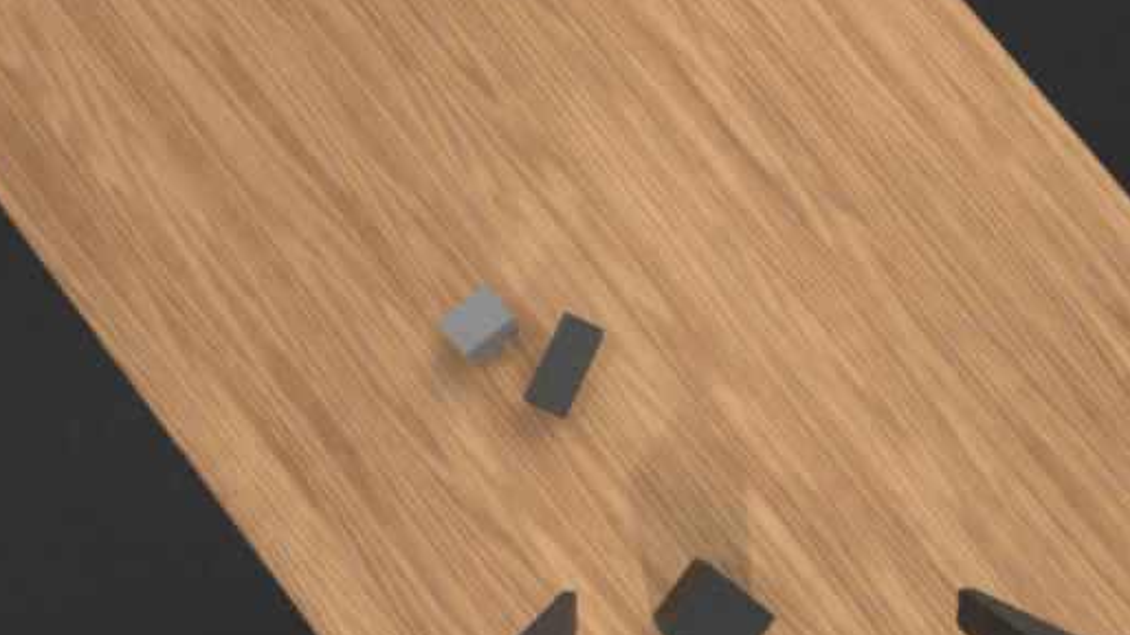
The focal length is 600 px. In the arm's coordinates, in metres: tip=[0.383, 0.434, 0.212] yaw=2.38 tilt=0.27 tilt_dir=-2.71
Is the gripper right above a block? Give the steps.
Block: at (563, 365)
Where the gripper would land: (664, 541)
Offset right in the image: about -0.062 m
Offset up in the image: about 0.107 m
Image right, in the arm's axes = (cos(yaw), sin(yaw)) = (cos(2.38), sin(2.38)) = (-0.724, 0.690)
Image up, in the arm's axes = (-sin(yaw), cos(yaw)) = (-0.690, -0.724)
Move = offset right * image right + offset up * image up = -0.062 * (-0.724, 0.690) + 0.107 * (-0.690, -0.724) = (-0.029, -0.120) m
Target = tip + move = (0.383, 0.434) + (-0.029, -0.120) = (0.354, 0.314) m
Length of the move = sqrt((-0.029)^2 + (-0.120)^2) = 0.123 m
Lined up (within 0.02 m)? 0.123 >= 0.02, so no
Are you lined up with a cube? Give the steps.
Cube: at (713, 620)
Where the gripper would land: (664, 541)
Offset right in the image: about 0.020 m
Offset up in the image: about -0.037 m
Image right, in the arm's axes = (cos(yaw), sin(yaw)) = (cos(2.38), sin(2.38)) = (-0.724, 0.690)
Image up, in the arm's axes = (-sin(yaw), cos(yaw)) = (-0.690, -0.724)
Move = offset right * image right + offset up * image up = 0.020 * (-0.724, 0.690) + (-0.037) * (-0.690, -0.724) = (0.011, 0.041) m
Target = tip + move = (0.383, 0.434) + (0.011, 0.041) = (0.394, 0.475) m
Length of the move = sqrt(0.011^2 + 0.041^2) = 0.042 m
Lined up (within 0.02 m)? 0.042 >= 0.02, so no
